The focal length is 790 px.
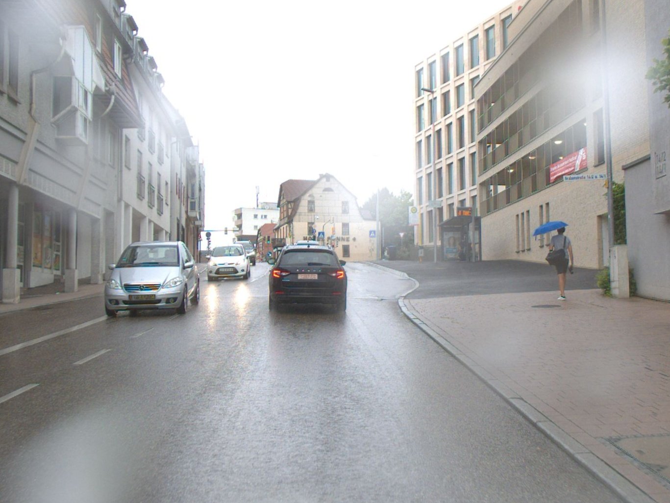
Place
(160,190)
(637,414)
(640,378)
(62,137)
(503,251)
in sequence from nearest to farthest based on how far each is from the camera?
(637,414) < (640,378) < (62,137) < (160,190) < (503,251)

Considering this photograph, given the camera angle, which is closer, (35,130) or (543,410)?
(543,410)

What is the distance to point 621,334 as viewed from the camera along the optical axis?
1236 centimetres

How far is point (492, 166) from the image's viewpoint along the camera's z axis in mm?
52686

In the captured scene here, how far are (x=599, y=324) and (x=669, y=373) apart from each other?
17.5ft

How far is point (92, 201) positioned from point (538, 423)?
24.6 metres

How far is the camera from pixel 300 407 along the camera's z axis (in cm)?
738

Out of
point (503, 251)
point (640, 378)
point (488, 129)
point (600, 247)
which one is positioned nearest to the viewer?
point (640, 378)

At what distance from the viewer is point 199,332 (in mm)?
13900

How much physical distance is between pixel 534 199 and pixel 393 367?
118 ft

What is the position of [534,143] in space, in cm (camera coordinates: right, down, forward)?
(1121, -575, 4410)

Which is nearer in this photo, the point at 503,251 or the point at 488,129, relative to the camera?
the point at 503,251

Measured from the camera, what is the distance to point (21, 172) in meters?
21.4

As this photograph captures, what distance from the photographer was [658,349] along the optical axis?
10.3 m

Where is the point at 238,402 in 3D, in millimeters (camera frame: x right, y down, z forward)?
(-931, 1384, 7667)

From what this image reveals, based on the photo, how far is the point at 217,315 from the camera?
17.0 meters

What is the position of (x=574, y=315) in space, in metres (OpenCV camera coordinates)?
(4.64, 1.18, 15.26)

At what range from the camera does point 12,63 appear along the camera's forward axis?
20.7m

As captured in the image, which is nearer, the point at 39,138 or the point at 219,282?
the point at 39,138

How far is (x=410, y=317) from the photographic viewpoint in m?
16.7

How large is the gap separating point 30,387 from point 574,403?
5.61 meters

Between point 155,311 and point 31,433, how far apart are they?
11.9 metres

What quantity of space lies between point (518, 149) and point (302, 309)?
31.9 meters
